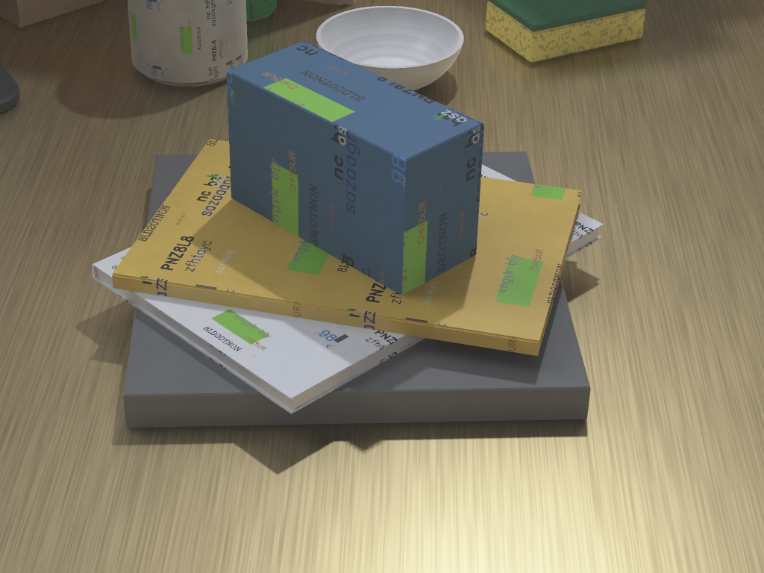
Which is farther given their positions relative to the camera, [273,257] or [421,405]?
[273,257]

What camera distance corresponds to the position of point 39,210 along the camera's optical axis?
995mm

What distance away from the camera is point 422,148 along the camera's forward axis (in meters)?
0.812

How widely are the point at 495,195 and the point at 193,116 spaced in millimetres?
267

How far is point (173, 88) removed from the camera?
1.140 meters

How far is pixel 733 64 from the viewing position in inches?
46.91

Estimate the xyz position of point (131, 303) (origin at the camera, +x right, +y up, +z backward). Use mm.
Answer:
(-139, -9, -869)

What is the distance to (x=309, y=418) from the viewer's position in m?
0.817

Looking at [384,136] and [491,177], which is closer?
[384,136]

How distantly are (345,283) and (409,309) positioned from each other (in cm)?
4.2

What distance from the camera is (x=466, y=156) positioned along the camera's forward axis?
83.7cm

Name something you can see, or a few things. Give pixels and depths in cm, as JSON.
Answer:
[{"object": "box", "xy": [355, 164], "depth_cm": 83.2}]

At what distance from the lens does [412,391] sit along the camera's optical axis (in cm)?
81.1

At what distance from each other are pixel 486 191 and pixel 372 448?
0.209 m

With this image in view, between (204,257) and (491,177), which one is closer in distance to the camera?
(204,257)

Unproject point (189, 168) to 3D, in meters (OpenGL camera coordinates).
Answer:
(-0.118, 0.072, -0.959)

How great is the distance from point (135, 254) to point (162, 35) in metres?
0.288

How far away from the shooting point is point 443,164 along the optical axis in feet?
2.709
